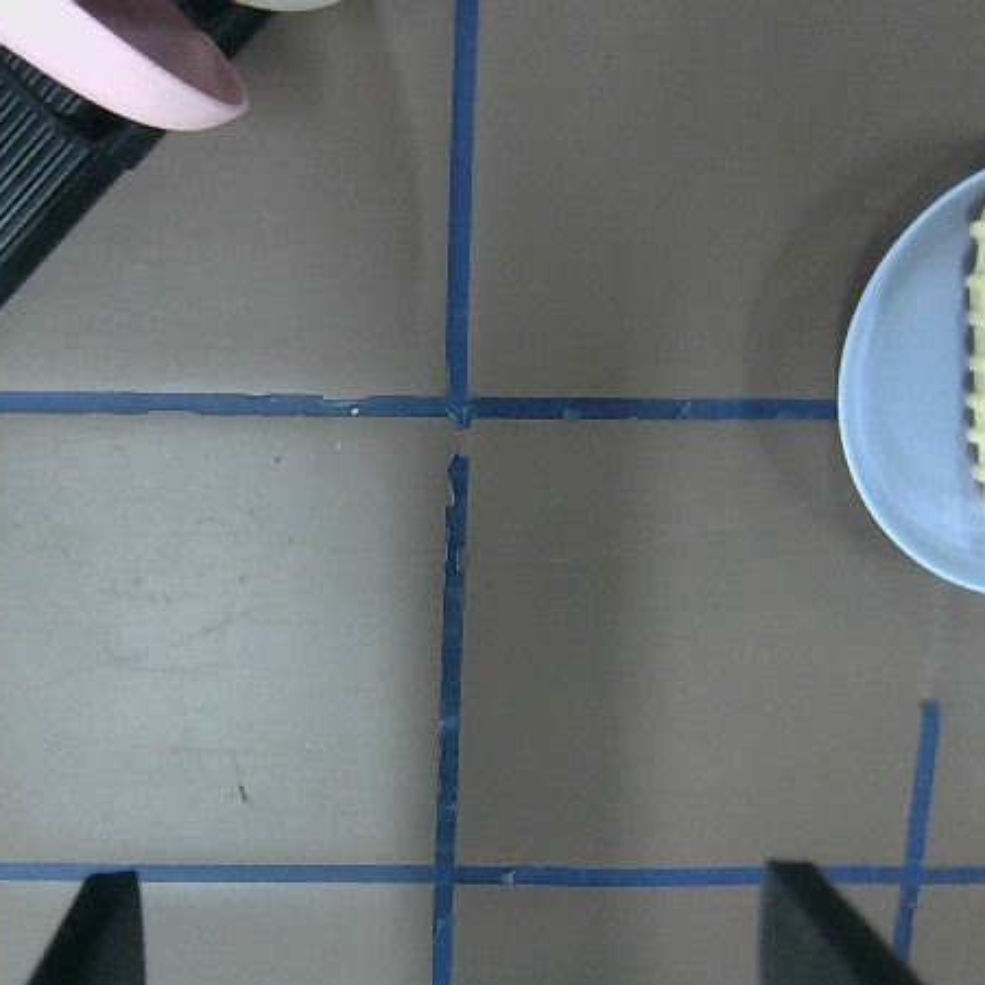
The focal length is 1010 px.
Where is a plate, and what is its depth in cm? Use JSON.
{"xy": [905, 372], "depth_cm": 46.3}
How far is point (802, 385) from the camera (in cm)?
46.9
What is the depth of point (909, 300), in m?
0.455
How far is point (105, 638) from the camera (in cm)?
49.3
